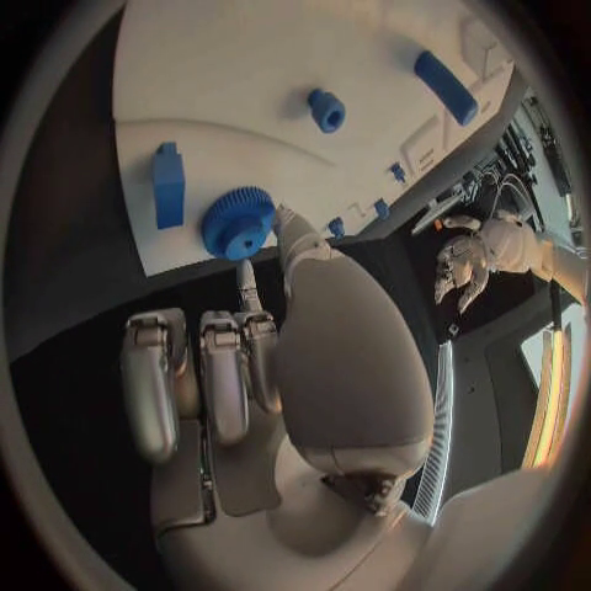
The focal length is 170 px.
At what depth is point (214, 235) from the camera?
107 millimetres

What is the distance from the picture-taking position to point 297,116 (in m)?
0.06

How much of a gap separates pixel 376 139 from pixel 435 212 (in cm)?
155.3

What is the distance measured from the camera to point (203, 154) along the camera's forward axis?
0.209 feet

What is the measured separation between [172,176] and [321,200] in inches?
5.79

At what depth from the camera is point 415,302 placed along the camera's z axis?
1.57 meters

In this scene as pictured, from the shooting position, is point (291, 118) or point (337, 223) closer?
point (291, 118)

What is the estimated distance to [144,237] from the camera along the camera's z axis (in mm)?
81

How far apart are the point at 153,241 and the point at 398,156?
0.812 feet

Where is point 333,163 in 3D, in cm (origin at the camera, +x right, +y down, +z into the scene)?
(3.3, -8.4, 11.4)

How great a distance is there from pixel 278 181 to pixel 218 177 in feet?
0.15

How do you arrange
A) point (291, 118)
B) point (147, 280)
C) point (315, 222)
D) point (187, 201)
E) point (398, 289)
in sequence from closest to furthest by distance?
point (291, 118)
point (187, 201)
point (147, 280)
point (315, 222)
point (398, 289)

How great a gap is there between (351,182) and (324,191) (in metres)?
0.04

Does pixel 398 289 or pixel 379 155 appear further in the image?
pixel 398 289

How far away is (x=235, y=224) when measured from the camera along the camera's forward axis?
10.6cm

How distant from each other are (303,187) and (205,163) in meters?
0.09

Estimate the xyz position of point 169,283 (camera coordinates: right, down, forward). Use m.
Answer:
(-0.133, -0.010, 0.153)

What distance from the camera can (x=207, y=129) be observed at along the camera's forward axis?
5.3cm

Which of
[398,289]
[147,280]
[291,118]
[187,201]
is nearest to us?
[291,118]

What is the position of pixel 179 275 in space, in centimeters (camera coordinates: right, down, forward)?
(-11.8, -1.7, 15.1)

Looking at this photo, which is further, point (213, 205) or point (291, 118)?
point (213, 205)

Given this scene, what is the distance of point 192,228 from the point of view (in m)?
0.10

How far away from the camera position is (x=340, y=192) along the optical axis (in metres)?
0.17
